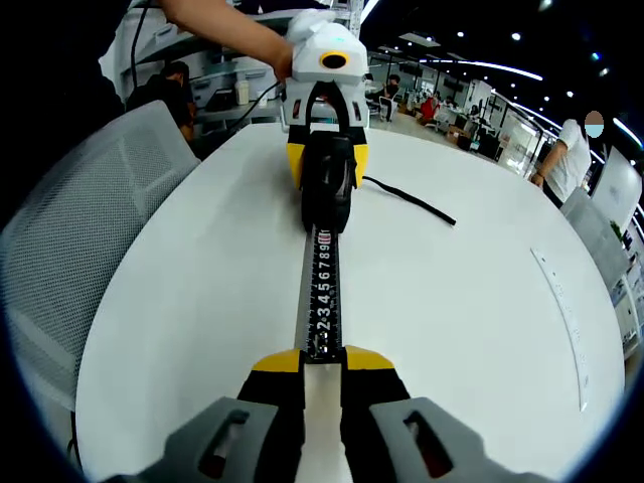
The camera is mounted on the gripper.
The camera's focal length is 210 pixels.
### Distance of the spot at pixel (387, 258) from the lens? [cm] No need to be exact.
About 20 centimeters.

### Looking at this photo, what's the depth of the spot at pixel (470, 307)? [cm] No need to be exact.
Around 16 centimeters.

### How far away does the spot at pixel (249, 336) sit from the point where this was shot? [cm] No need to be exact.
13 centimeters from the camera.

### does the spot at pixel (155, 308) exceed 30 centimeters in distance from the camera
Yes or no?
no

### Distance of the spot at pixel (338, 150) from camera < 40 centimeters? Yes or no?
yes

